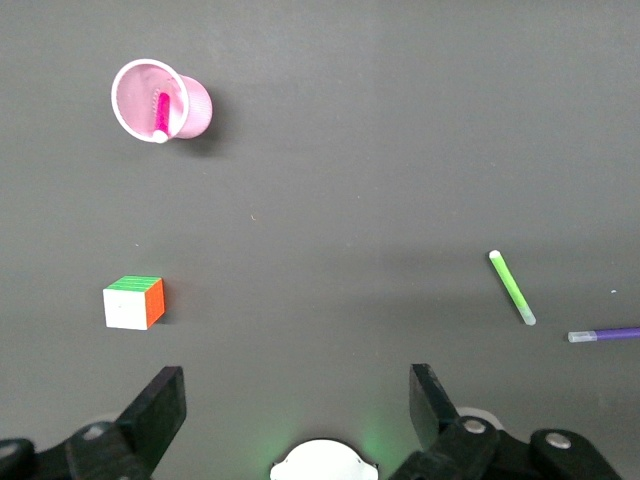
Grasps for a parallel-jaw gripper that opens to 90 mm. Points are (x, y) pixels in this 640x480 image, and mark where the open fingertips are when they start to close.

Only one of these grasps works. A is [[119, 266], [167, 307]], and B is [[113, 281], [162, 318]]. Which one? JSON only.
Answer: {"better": "B", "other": "slips"}

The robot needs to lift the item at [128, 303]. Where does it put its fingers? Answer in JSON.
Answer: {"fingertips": [[113, 280], [159, 321]]}

